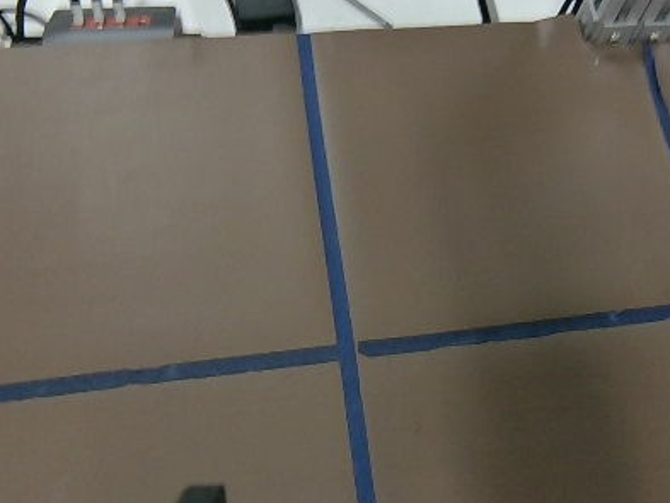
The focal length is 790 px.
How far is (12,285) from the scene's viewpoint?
473 mm

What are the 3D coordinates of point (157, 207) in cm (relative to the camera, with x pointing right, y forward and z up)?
(-10.8, 49.6, 2.7)

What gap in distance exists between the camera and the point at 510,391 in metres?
0.460

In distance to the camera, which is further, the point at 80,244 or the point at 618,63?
the point at 618,63

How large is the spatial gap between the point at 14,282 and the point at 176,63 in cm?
17.3

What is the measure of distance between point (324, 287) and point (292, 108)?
0.420ft

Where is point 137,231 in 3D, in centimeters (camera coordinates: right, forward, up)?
(-11.8, 48.9, 1.3)

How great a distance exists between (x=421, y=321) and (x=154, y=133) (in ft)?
0.683

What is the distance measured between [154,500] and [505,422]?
7.69 inches

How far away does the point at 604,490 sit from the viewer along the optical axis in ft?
1.443

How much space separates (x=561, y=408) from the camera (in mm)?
457

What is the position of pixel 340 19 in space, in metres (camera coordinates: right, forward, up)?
(0.004, 0.648, 0.192)

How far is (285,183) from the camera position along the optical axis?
1.660 feet

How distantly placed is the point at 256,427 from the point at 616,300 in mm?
232

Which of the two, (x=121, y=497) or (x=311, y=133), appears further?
(x=311, y=133)

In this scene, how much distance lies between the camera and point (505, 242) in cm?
49.7

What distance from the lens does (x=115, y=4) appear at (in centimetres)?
59.9

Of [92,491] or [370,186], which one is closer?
[92,491]

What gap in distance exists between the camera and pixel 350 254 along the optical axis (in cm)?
48.9

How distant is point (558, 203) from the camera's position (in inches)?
20.05

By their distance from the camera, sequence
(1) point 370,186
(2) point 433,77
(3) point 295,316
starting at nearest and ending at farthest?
(3) point 295,316, (1) point 370,186, (2) point 433,77

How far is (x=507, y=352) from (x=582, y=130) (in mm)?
171

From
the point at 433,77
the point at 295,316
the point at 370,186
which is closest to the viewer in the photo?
the point at 295,316
